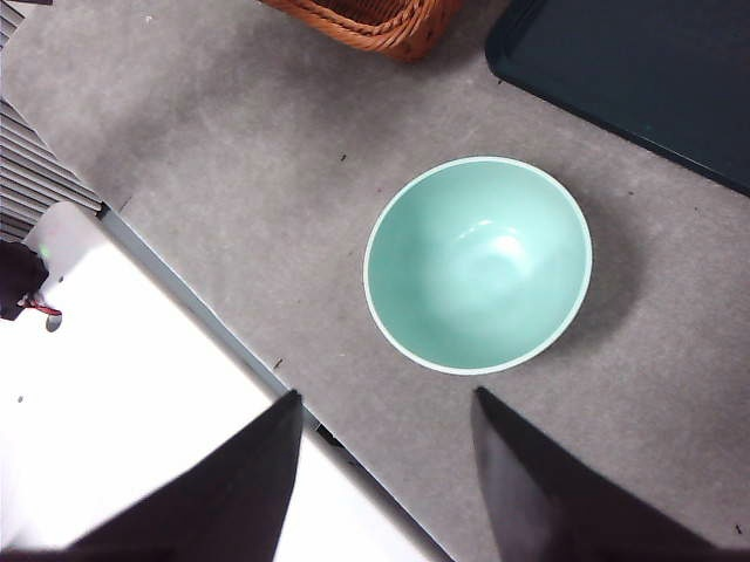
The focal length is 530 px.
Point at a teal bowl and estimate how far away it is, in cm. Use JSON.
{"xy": [477, 256], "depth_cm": 33.3}
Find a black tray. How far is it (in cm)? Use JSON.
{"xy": [654, 70], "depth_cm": 32.2}
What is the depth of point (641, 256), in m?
0.299
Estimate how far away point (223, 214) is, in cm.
42.3
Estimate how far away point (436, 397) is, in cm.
32.0
